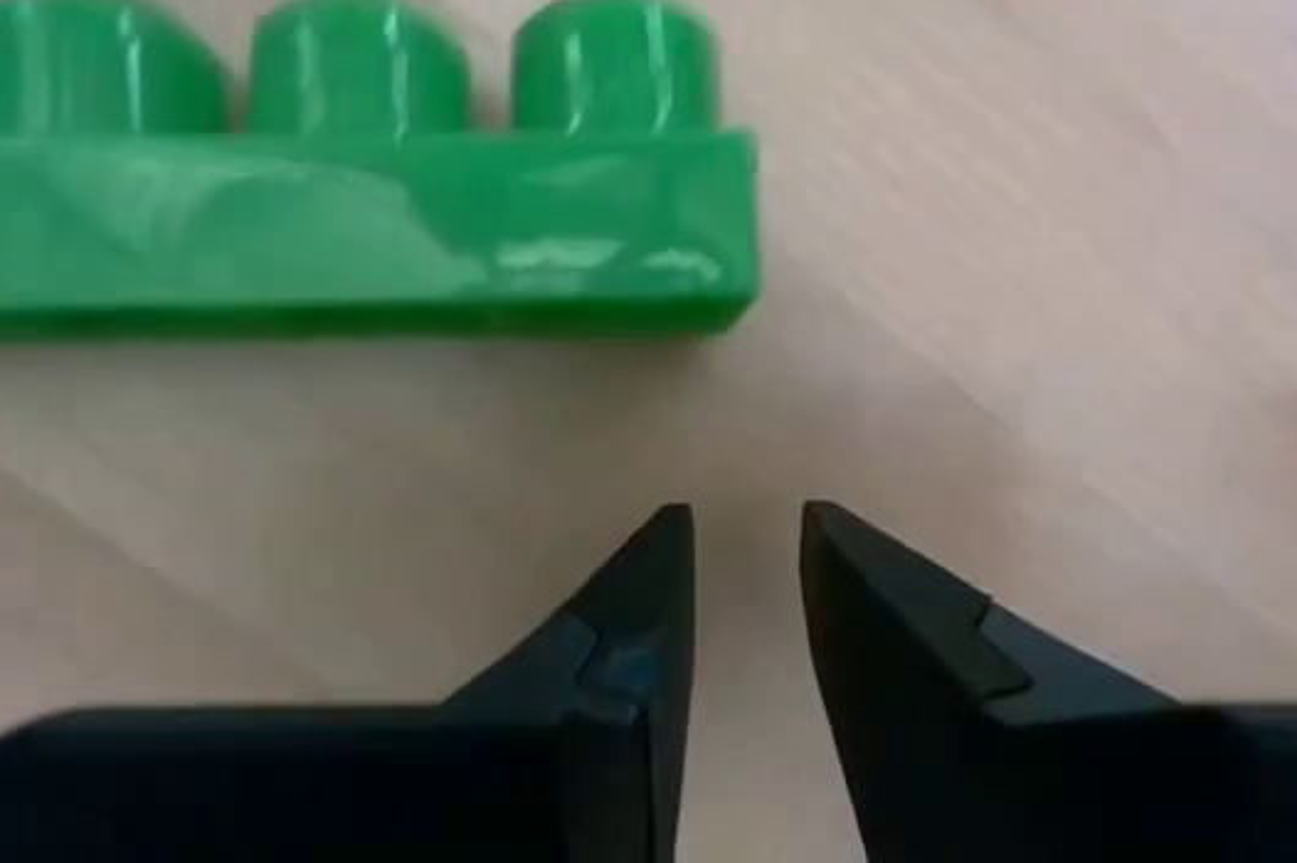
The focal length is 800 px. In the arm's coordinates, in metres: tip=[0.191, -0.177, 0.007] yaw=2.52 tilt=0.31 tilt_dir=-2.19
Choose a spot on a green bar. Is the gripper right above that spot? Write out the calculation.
Green bar: pixel (324, 223)
Spot straight below the gripper: (737, 534)
Error right in the image ≈ -0.046 m
Error up in the image ≈ 0.041 m
Image right, in the arm's axes = (cos(yaw), sin(yaw)) = (cos(2.52), sin(2.52)) = (-0.813, 0.582)
Image up, in the arm's axes = (-sin(yaw), cos(yaw)) = (-0.582, -0.813)
Move = error right × image right + error up × image up = -0.046 × (-0.813, 0.582) + 0.041 × (-0.582, -0.813) = (0.014, -0.060) m
Target = tip + move = (0.191, -0.177) + (0.014, -0.060) = (0.205, -0.237) m
Distance to move = √(0.014² + (-0.060)²) = 0.062 m
Lined up (within 0.02 m)? 0.062 ≥ 0.02, so no
